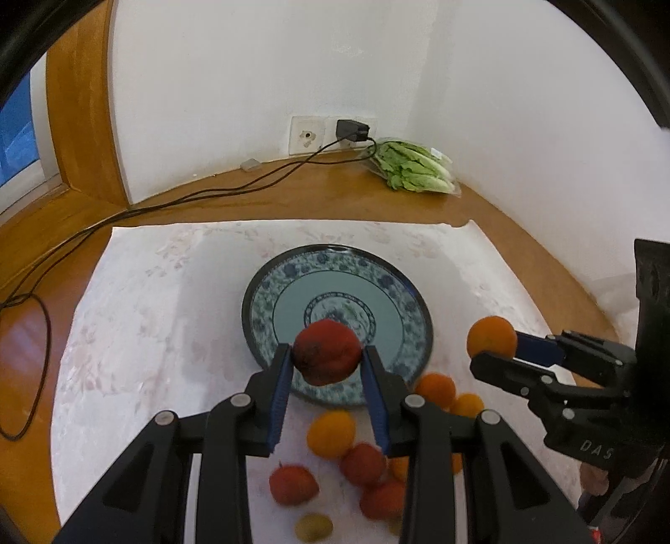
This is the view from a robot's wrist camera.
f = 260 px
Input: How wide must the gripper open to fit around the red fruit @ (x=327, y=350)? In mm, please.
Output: About 30 mm
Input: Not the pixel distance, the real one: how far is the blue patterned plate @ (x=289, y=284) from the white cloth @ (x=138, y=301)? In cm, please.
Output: About 16.0 cm
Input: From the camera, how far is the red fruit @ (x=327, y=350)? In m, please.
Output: About 0.108 m
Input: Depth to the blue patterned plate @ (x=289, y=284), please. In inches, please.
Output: About 9.9 in
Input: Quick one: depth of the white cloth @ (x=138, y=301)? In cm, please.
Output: About 21.2 cm
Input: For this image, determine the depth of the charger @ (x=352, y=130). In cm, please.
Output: About 47.6 cm
